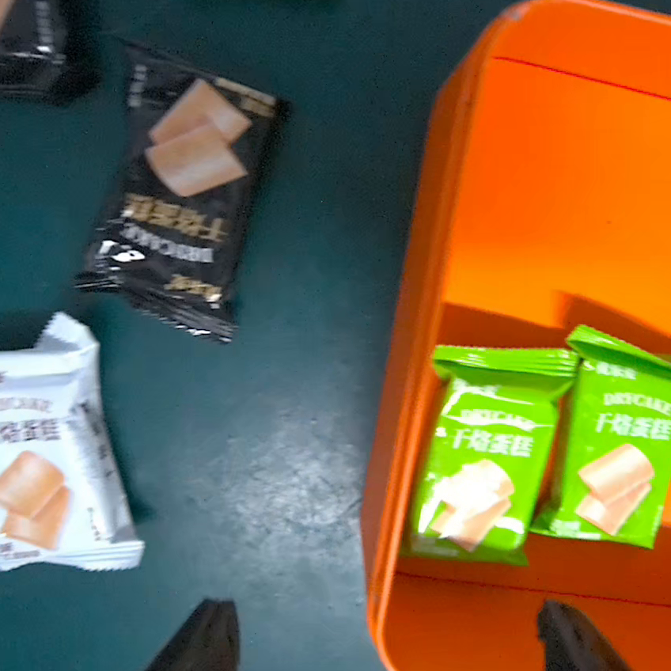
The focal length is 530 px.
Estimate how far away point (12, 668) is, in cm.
20.7
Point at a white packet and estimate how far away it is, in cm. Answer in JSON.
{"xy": [20, 398], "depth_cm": 17.4}
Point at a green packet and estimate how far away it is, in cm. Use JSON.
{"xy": [611, 487], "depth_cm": 19.5}
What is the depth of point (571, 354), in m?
0.191
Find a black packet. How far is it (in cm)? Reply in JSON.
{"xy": [168, 240], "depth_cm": 17.1}
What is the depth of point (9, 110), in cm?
17.2
